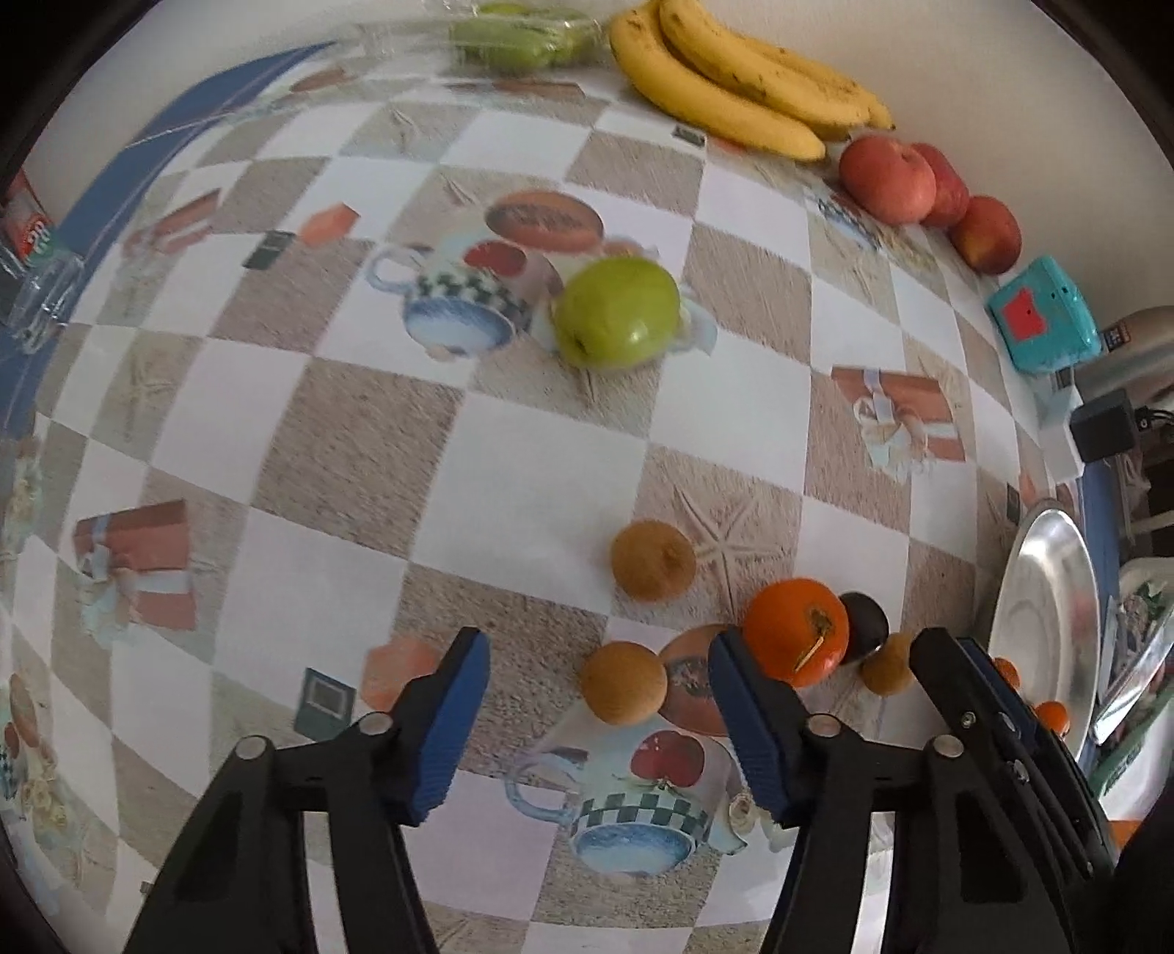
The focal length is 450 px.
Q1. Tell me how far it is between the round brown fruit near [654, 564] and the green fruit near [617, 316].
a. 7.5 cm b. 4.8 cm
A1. a

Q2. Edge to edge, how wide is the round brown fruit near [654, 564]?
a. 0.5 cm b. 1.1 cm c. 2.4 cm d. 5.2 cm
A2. c

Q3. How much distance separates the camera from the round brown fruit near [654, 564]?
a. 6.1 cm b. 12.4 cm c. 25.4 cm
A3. b

